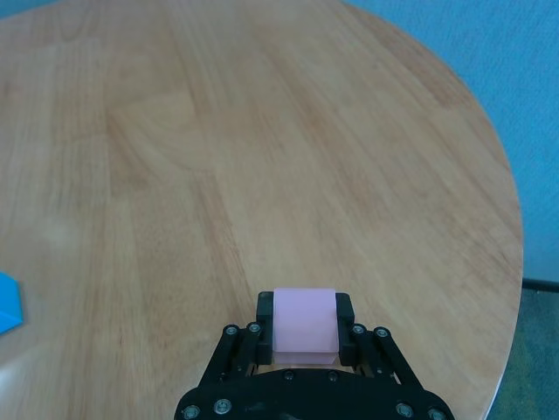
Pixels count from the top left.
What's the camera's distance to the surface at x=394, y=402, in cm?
9.6 cm
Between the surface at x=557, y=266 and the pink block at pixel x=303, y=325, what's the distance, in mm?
1000 mm
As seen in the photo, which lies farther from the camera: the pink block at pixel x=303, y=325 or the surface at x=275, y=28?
the surface at x=275, y=28
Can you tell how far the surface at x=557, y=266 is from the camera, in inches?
34.2 in
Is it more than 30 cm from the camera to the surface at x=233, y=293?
no
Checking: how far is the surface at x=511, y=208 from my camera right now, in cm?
22.7 cm
